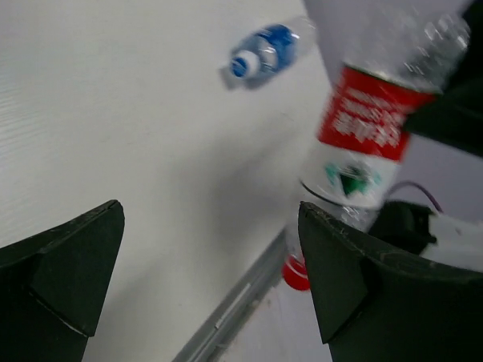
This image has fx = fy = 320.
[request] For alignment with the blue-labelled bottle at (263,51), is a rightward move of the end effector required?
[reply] yes
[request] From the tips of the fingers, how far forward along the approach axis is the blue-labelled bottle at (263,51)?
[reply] ~293 millimeters
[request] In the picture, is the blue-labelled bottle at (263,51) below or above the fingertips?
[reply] above
